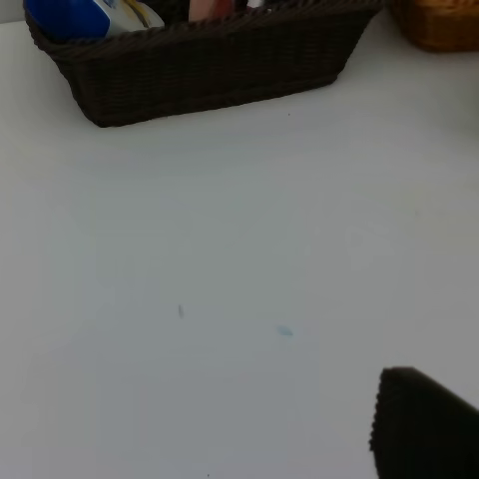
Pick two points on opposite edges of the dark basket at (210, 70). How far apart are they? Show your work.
Physical span: about 24.8 cm
Edges: (59, 68), (353, 48)
Span in the image = sqrt((353 - 59)^2 + (68 - 48)^2) = 295 px
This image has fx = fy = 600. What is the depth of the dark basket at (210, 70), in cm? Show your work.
Depth = focal length * physical span / span in the image = 600 * 24.8 / 295 = 50.4 cm
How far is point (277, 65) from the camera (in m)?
0.51
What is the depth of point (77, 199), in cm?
48.4
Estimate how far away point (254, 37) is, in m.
0.48
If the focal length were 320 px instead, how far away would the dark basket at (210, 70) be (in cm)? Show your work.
Depth = focal length * physical span / span in the image = 320 * 24.8 / 295 = 26.9 cm
